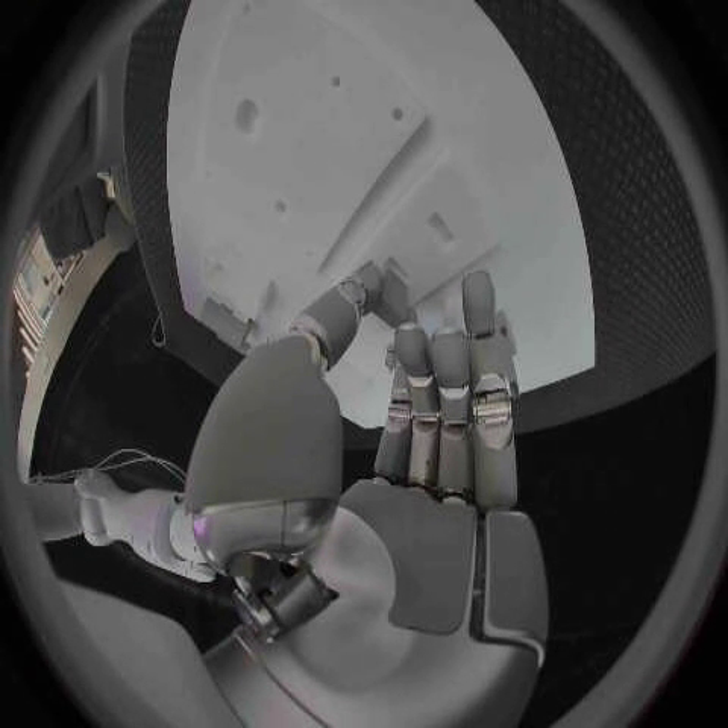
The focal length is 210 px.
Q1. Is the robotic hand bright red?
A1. No, it's grey

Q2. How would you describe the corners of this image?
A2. Dark and vignetted

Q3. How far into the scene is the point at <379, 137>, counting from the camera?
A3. ~75 millimeters.

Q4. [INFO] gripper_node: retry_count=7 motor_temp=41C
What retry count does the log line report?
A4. The log line reports a retry count of 7.

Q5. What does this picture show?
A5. A fisheye view of a grey robotic hand reaching toward a large pale moulded panel with holes and ridges, with dark surfaces around it.

